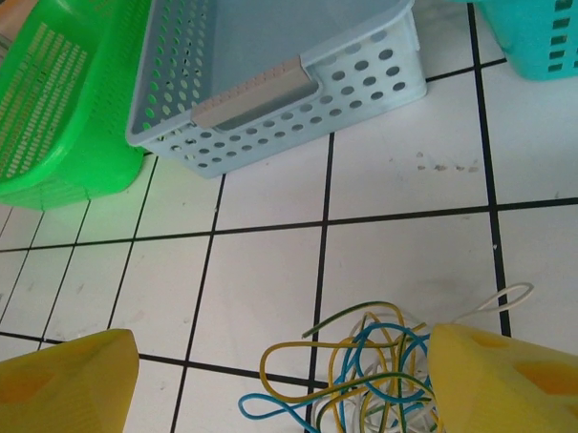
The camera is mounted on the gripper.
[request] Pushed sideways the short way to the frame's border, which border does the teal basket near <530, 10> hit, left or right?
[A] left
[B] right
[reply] B
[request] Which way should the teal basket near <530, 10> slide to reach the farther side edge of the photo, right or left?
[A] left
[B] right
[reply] A
